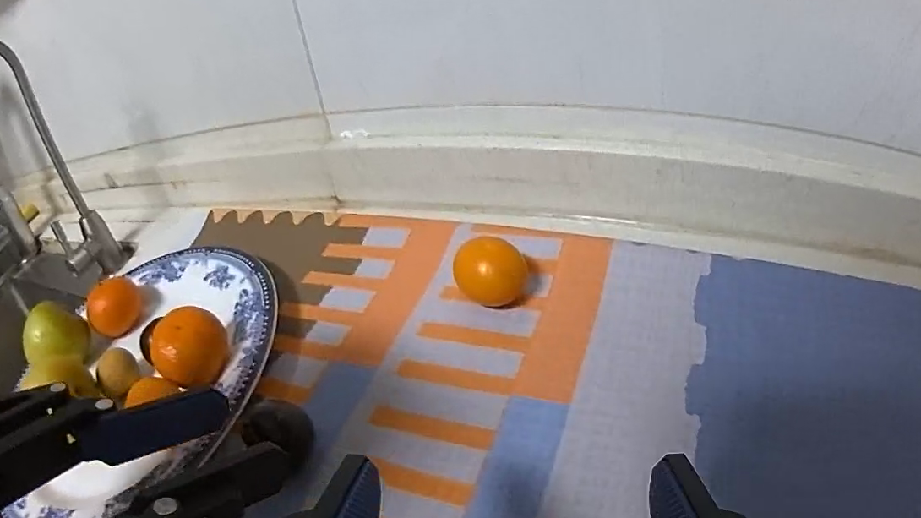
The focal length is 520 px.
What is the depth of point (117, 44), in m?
0.296
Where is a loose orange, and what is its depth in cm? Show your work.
Location: (491, 269)
Edges: (452, 263), (530, 280)
Size in pixels = sqrt((530 - 452)**2 + (280 - 263)**2) = 80 px
True size ~ 3.7 cm
Distance from the camera = focal length * true size / size in pixels = 520 * 3.7 / 80 = 24.1 cm
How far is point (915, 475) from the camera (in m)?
0.150
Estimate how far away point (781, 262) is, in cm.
24.4
